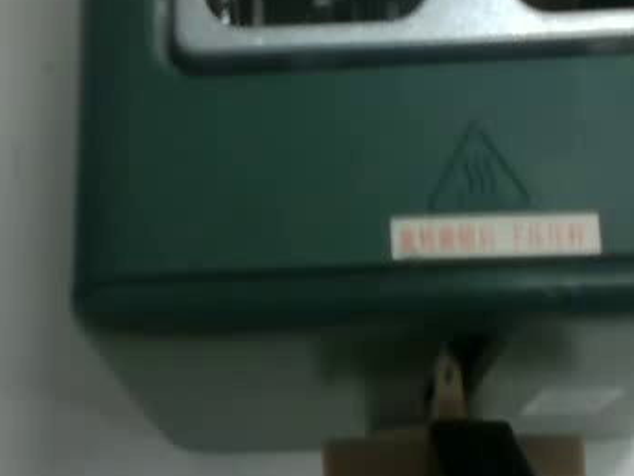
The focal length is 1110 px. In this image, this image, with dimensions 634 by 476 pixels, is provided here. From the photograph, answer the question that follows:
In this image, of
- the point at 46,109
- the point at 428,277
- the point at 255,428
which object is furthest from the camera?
the point at 46,109

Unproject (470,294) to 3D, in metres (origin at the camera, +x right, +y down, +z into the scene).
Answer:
(0.023, 0.008, 0.165)

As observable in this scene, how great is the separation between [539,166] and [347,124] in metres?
0.03

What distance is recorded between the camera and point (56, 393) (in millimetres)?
317

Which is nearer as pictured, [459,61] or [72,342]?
[459,61]

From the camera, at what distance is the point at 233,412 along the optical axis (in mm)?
240

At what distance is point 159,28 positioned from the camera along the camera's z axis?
175 mm

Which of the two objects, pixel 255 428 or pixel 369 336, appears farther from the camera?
pixel 255 428

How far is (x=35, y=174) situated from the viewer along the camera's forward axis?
0.34 m

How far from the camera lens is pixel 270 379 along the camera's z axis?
0.670 ft

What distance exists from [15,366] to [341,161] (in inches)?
7.22

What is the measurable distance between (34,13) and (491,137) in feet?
0.74

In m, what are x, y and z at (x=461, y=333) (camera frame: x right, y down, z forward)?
(0.023, 0.015, 0.175)

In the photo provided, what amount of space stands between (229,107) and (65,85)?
0.623 feet

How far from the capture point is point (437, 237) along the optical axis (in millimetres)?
165

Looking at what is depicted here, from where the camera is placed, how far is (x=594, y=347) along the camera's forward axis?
0.621 ft

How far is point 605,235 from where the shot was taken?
0.17 meters

